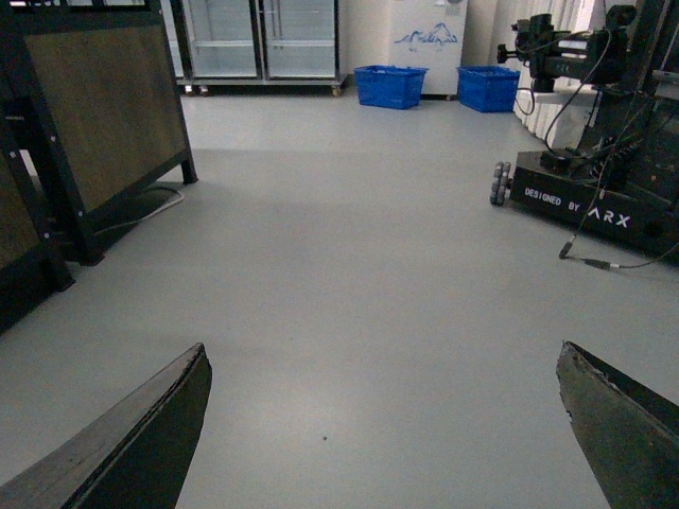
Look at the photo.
Operator: Between the spot at pixel (x=121, y=426) and the spot at pixel (x=610, y=456), what's the distance? I need it in m. Digits only.
Robot: 0.091
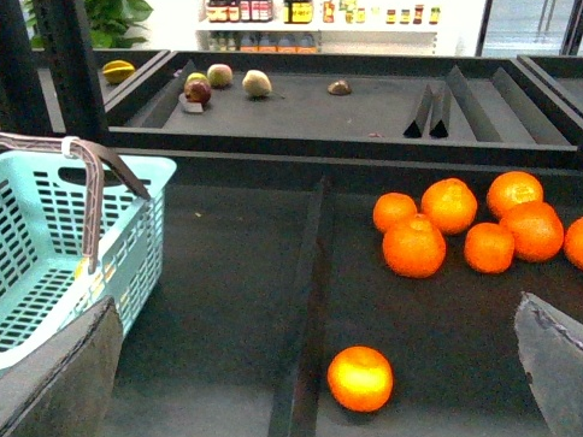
Operator: Between the spot at pixel (x=375, y=213) and the spot at pixel (x=68, y=368), what's the distance? I need it in m. Digits only.
Robot: 0.794
